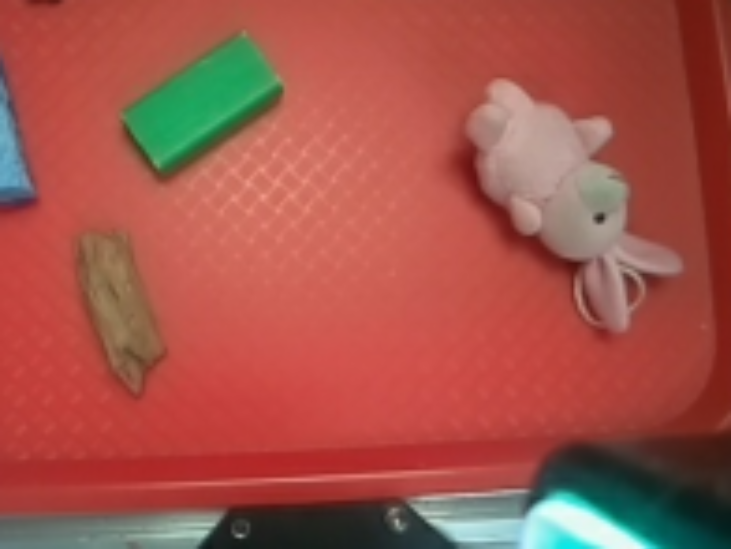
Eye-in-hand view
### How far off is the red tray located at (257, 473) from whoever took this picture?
It's 27.8 centimeters away.

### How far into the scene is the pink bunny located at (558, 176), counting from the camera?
It's roughly 29.4 centimeters from the lens.

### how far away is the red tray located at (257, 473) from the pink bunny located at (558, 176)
~16.5 centimeters

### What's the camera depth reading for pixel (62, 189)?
Close to 29.2 centimeters.

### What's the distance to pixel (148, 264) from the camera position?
I'd estimate 29.3 centimeters.

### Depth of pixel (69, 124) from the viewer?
It's roughly 29.5 centimeters from the lens.

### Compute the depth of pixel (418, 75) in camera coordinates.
Roughly 31.9 centimeters from the viewpoint.

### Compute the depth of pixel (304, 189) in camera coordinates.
About 30.6 centimeters.

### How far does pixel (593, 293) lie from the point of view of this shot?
The camera is 30.9 centimeters from pixel (593, 293).

